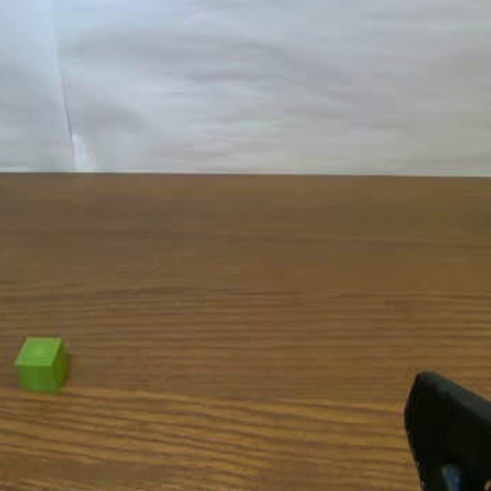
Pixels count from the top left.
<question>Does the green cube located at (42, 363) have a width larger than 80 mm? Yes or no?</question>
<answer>no</answer>
